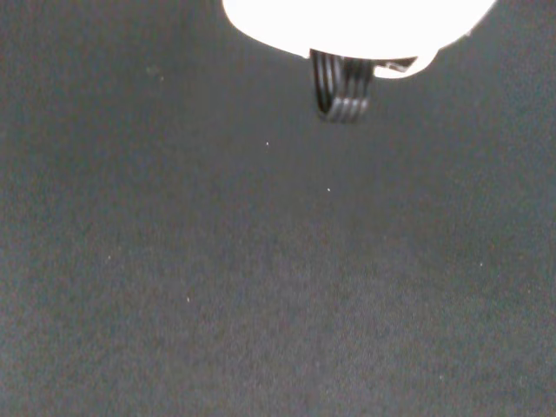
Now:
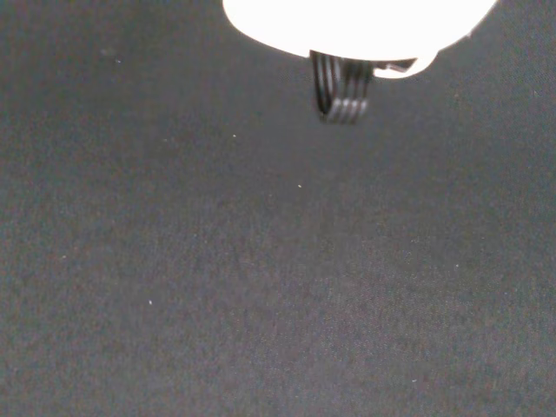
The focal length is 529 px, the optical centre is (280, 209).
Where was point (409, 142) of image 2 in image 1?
[432, 147]
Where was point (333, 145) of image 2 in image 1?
[359, 151]
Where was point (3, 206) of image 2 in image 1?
[55, 210]
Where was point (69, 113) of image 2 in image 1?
[117, 124]
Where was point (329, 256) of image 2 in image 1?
[357, 256]
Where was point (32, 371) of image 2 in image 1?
[79, 365]
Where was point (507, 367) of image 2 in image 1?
[533, 363]
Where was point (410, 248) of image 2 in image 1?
[435, 248]
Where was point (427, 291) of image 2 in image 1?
[453, 289]
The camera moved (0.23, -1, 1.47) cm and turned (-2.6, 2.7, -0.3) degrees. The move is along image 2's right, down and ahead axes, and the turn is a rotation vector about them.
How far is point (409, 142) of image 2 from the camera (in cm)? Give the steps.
Same point in image 1: (432, 147)
Lens distortion: small
With the camera's turn undone = (432, 147) rotated by (2.6, -2.7, 0.3) degrees = (407, 124)
Shift in y = 124 - 142 = -18 px
Pixels from centre = 124 - 209 = -85 px
Depth = (focal length × move down - pixels from centre × move ahead) / shift = (529 × (-1) - (-85) × 1.47) / (-18) = (-529 - (-124.95)) / (-18) = -404.05 / (-18) = 22.4 cm
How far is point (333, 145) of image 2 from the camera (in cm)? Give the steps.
Same point in image 1: (359, 151)
Lens distortion: small
With the camera's turn undone = (359, 151) rotated by (2.6, -2.7, 0.3) degrees = (334, 127)
Shift in y = 127 - 145 = -18 px
Pixels from centre = 127 - 209 = -82 px
Depth = (focal length × move down - pixels from centre × move ahead) / shift = (529 × (-1) - (-82) × 1.47) / (-18) = (-529 - (-120.54)) / (-18) = -408.46 / (-18) = 22.7 cm
